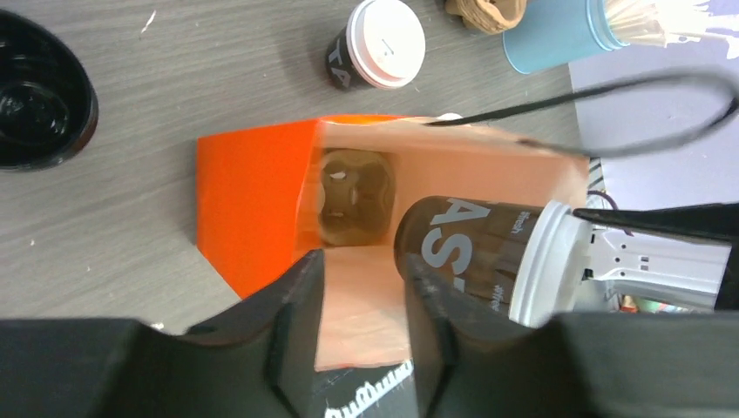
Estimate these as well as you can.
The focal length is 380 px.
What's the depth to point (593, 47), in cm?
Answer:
Around 52.5 cm
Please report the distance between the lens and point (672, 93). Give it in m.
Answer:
Around 0.634 m
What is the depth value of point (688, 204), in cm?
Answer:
Around 69.0 cm
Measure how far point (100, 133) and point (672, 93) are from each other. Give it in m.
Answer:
Around 0.826 m
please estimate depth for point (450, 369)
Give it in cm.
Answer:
Around 6.5 cm
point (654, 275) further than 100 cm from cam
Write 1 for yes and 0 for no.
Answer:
0
